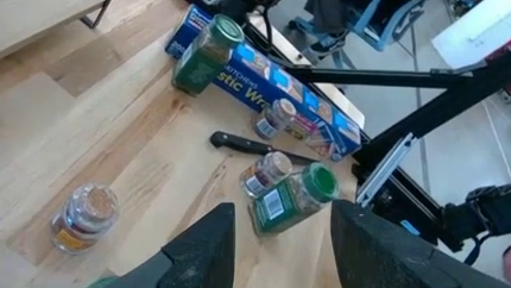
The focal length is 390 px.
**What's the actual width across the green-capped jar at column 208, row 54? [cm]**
5.1 cm

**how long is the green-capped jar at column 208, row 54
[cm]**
11.3 cm

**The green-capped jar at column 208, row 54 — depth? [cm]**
47.1 cm

